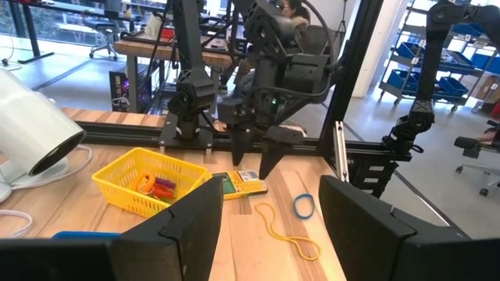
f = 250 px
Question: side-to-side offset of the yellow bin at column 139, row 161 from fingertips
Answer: 8.9 in to the left.

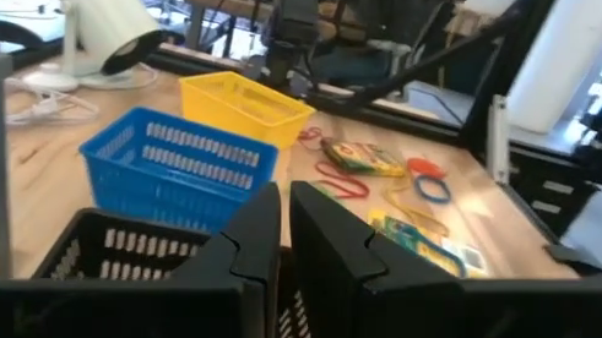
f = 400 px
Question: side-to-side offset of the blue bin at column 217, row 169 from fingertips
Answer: 1.8 in to the left.

